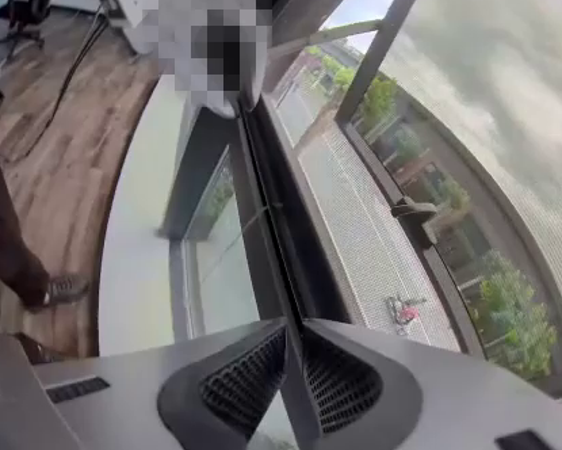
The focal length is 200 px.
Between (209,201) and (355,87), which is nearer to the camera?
(355,87)

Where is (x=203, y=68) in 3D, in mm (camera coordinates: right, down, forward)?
(-67, -132, 142)

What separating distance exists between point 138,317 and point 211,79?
0.953 metres

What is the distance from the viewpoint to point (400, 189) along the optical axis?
0.407 m

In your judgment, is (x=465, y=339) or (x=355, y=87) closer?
(x=465, y=339)

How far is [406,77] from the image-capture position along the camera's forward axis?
0.357 meters

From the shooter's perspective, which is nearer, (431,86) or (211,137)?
(431,86)

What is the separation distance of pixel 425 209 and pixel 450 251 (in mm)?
92

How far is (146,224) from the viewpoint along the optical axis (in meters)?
0.945

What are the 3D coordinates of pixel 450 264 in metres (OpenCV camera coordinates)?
(0.314, 0.076, 0.308)

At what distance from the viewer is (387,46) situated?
0.370 m

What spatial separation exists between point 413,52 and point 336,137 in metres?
0.304

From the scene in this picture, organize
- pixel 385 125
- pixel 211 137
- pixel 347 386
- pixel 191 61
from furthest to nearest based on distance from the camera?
pixel 211 137, pixel 385 125, pixel 191 61, pixel 347 386

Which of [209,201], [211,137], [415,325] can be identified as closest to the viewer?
[415,325]

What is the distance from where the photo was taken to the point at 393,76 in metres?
0.386

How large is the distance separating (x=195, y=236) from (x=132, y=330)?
0.497 metres

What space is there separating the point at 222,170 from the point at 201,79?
0.518 m

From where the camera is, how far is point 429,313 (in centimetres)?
32.9

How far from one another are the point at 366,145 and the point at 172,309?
0.985 meters

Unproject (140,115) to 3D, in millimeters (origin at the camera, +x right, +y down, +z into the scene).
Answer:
(-1127, -856, 1332)

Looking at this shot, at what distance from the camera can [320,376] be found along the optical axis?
86mm

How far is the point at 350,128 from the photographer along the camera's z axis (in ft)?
1.749

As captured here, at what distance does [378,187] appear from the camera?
1.497 ft
